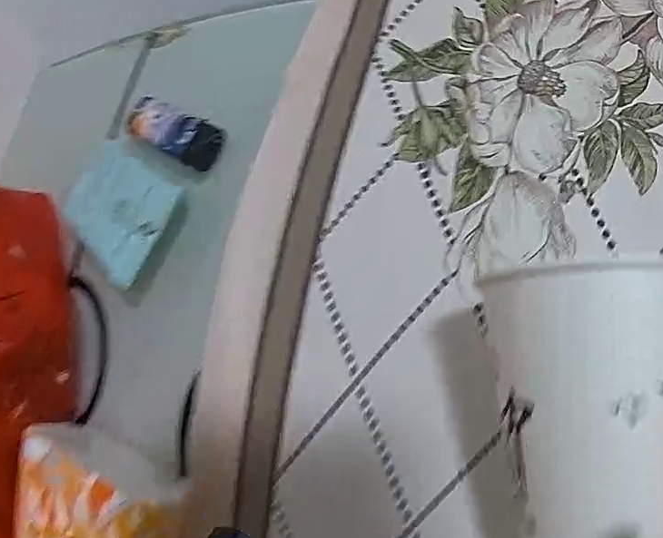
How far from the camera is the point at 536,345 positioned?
142 millimetres

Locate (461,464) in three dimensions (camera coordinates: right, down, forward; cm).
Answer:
(4.9, 7.5, 20.0)

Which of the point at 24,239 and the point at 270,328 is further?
the point at 24,239

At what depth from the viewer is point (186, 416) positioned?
26.4 cm

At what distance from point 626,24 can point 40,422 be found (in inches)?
13.64

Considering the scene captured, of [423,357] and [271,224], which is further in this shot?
[271,224]

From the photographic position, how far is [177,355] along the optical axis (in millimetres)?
275

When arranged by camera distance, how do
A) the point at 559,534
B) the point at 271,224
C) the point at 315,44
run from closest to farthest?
the point at 559,534 → the point at 271,224 → the point at 315,44

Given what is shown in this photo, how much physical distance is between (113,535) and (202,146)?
0.634 ft

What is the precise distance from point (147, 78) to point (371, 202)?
0.661 ft

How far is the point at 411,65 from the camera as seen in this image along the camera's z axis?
0.841 feet

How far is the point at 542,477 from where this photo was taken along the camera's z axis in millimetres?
140

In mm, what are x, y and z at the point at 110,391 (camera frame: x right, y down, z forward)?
(-127, 62, 292)

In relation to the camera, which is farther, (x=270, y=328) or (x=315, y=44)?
(x=315, y=44)

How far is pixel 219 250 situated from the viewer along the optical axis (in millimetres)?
278

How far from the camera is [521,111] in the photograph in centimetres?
22.6

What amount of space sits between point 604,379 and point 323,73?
8.28 inches

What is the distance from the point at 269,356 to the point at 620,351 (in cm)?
15.9

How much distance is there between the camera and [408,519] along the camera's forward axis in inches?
8.03

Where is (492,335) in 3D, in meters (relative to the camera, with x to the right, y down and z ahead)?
(0.046, 0.019, 0.155)

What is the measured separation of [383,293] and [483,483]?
0.09 m

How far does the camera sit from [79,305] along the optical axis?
1.048 ft

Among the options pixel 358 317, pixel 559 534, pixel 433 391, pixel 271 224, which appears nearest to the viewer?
pixel 559 534
